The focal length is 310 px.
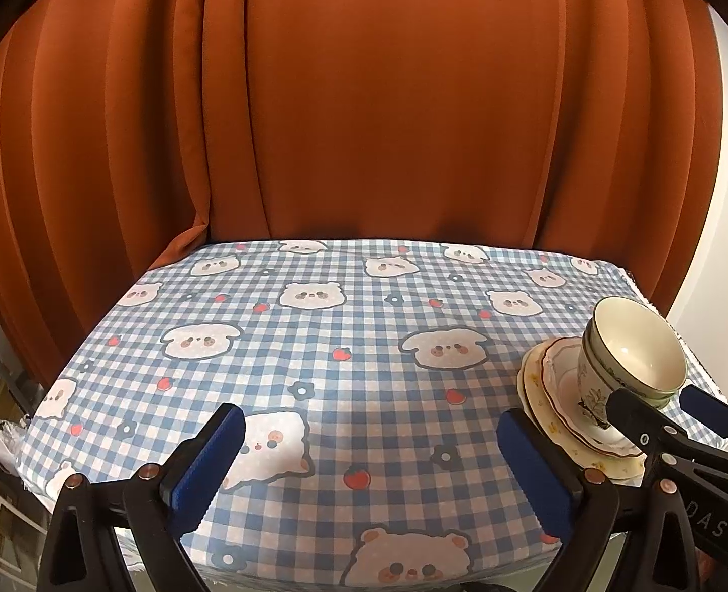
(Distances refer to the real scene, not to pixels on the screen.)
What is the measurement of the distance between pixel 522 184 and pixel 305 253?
1.595ft

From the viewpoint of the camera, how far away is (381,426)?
286 millimetres

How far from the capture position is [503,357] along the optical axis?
1.228 feet

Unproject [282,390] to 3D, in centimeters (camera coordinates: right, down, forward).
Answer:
(-8.9, 10.2, 31.7)

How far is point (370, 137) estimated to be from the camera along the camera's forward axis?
1.766 feet

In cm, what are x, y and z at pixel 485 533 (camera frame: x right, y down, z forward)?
(10.2, 19.7, 18.7)

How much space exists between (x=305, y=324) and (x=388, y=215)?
1.087 ft

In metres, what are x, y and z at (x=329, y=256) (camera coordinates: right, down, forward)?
(-0.067, -0.078, 0.600)

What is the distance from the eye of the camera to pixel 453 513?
20.7 centimetres

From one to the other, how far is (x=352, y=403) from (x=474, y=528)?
17.7 centimetres

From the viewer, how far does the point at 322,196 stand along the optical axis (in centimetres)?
60.9

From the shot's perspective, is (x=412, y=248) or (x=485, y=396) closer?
(x=485, y=396)

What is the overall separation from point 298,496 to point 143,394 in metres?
0.23

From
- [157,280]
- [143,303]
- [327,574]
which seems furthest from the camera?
[157,280]

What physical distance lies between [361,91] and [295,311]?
1.358ft

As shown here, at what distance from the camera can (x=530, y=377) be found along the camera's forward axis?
28.7 cm

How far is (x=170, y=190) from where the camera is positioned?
0.60 metres

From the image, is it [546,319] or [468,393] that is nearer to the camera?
[468,393]

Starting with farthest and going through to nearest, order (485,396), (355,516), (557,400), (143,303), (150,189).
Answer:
(150,189) > (143,303) > (485,396) > (557,400) > (355,516)

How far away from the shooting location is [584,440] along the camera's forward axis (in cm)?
20.8

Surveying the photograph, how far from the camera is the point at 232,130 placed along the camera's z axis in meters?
0.49

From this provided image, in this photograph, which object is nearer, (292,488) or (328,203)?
(292,488)

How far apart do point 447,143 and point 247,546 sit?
2.208ft
